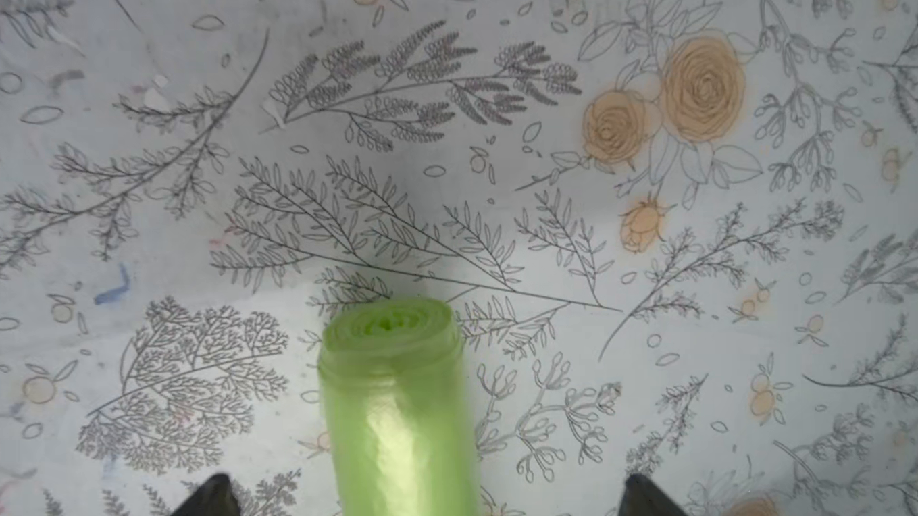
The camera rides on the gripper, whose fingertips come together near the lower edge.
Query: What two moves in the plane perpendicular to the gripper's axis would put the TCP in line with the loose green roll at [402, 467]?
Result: Left 0.008 m, down 0.024 m
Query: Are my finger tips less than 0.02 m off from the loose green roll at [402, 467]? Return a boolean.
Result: False
